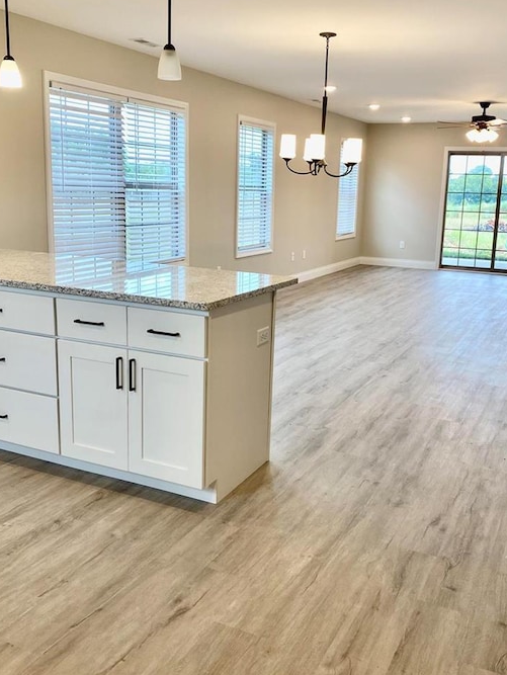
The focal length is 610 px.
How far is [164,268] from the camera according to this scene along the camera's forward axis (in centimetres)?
330

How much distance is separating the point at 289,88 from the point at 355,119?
340 cm

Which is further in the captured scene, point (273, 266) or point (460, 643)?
point (273, 266)

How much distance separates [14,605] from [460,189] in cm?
981

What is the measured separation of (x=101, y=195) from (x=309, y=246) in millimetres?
4457

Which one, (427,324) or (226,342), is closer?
(226,342)

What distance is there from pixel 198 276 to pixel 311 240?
6278 millimetres

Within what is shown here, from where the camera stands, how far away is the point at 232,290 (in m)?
2.70

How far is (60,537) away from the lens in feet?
8.32

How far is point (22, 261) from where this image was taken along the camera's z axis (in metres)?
3.48

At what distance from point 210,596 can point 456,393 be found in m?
2.75

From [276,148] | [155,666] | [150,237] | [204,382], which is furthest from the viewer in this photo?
[276,148]

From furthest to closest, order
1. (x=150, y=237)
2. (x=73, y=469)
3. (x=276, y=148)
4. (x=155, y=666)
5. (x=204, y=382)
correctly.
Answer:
(x=276, y=148) > (x=150, y=237) > (x=73, y=469) > (x=204, y=382) > (x=155, y=666)

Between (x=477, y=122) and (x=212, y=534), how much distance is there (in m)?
6.77

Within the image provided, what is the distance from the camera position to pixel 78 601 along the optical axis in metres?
2.16

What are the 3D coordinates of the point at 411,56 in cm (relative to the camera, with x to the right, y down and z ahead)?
(131, -234, 495)

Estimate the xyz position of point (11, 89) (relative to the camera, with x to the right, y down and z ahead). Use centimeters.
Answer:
(-166, -170, 420)

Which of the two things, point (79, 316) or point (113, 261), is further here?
point (113, 261)

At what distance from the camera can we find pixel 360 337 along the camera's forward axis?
5.87 m

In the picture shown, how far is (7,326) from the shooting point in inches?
120

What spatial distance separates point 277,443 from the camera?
3.49 meters

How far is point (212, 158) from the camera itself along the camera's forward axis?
6.44 metres

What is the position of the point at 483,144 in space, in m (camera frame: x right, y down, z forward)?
(3.77, -3.17, 9.76)
